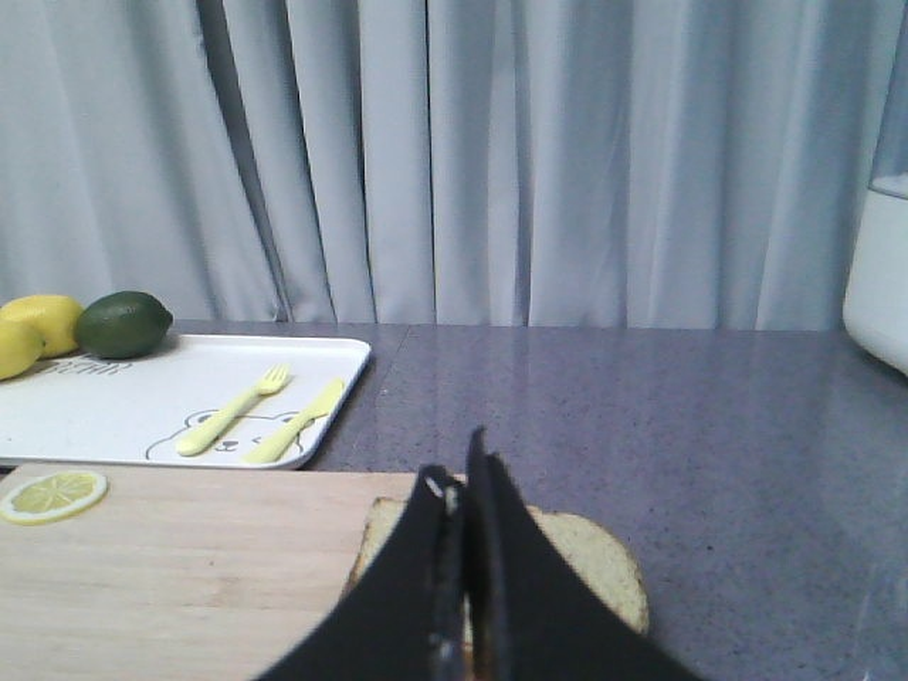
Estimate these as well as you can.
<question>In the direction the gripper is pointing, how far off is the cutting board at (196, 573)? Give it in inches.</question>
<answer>Approximately 7.9 inches.</answer>
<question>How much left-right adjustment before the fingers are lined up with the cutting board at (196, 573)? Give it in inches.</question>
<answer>Just about 5.4 inches left.</answer>
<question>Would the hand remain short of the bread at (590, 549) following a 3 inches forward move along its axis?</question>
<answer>yes</answer>
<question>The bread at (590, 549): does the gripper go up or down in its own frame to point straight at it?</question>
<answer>It's down in the gripper's frame.</answer>
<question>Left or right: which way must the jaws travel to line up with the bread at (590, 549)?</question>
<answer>Pretty sure it's right.</answer>
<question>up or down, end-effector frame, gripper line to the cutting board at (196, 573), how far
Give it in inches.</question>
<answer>You need 7.1 inches down.</answer>
